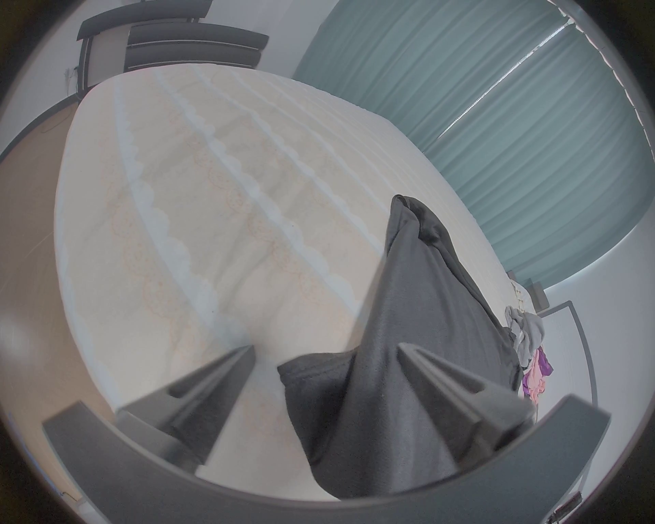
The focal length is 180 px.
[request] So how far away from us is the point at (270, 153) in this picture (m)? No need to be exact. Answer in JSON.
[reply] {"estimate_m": 0.16}
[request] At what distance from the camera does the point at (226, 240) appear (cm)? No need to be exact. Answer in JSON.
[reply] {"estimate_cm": 10}
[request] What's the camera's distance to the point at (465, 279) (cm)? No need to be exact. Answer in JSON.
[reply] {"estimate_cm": 26}
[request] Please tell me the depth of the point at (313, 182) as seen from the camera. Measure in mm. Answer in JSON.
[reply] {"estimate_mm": 172}
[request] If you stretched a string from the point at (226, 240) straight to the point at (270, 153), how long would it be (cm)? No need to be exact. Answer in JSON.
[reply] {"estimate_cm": 12}
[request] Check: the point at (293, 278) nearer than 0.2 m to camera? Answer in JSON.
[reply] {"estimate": true}
